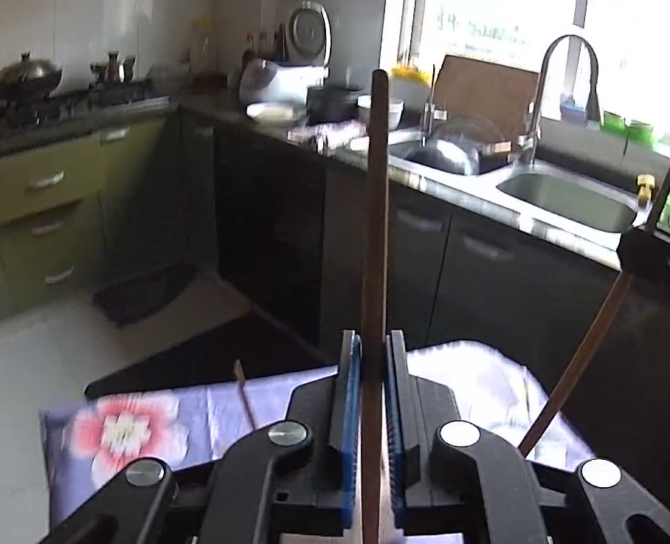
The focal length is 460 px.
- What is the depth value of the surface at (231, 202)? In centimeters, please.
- 168.3 centimeters.
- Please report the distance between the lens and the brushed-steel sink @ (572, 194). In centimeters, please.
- 114.8 centimeters.
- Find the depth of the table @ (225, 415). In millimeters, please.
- 535 millimeters.
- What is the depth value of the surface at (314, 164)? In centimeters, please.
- 126.6 centimeters.
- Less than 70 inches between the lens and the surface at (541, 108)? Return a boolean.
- True
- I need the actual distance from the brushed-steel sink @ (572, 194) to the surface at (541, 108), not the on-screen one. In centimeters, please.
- 26.7 centimeters.
